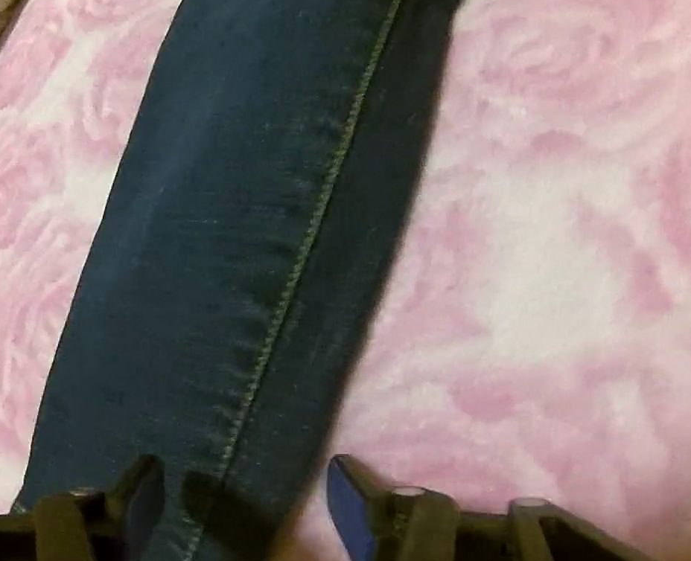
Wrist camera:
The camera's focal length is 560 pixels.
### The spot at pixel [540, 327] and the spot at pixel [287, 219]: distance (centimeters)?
They're about 8.9 cm apart.

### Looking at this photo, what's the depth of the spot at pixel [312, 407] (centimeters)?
The camera is 16.8 cm from the spot at pixel [312, 407].

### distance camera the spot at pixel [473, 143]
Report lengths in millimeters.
Its depth is about 178 mm.

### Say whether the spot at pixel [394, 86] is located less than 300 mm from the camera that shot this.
yes

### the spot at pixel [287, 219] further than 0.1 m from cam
yes

